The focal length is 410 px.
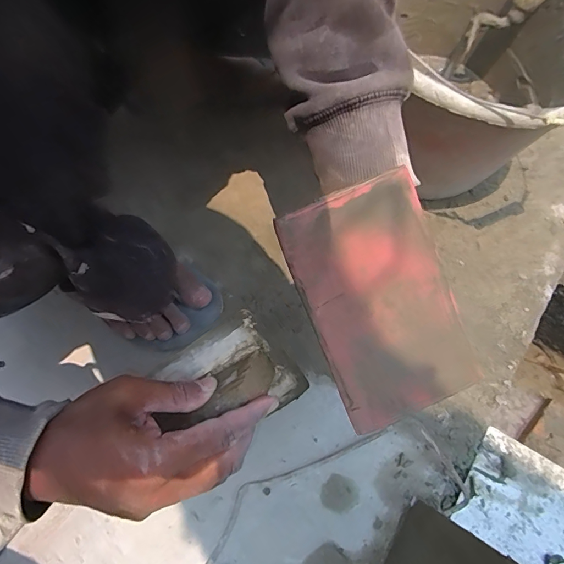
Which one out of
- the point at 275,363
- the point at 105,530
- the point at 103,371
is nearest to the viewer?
the point at 275,363

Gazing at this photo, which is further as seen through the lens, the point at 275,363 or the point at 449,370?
the point at 275,363

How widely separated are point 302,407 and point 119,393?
0.774 feet

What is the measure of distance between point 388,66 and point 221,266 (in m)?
0.302

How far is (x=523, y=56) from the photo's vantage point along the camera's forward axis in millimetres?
500

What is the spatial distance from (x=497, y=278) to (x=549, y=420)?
721 millimetres

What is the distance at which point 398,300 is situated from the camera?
0.254 m

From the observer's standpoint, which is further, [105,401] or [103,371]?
[103,371]

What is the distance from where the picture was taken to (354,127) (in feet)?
0.902

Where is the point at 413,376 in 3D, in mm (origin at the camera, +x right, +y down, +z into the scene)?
(84, 60, 265)

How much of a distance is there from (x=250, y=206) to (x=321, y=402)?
0.846 feet

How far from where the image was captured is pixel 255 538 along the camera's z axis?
406 mm

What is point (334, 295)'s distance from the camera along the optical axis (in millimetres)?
248

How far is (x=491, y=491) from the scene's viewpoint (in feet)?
1.423

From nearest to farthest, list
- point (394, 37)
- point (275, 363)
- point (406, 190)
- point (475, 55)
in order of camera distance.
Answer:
point (406, 190), point (394, 37), point (275, 363), point (475, 55)

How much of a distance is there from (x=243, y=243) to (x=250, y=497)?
0.286 m

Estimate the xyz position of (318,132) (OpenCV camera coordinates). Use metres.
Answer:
(0.025, -0.103, 0.286)

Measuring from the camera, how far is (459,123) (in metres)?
0.377

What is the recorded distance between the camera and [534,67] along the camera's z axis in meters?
0.489

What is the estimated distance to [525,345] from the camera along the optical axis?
47.4cm

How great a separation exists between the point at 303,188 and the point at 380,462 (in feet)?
1.115

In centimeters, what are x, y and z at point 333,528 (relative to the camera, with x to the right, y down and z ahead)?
(5.1, 24.3, 40.9)

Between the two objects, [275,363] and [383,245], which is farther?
[275,363]
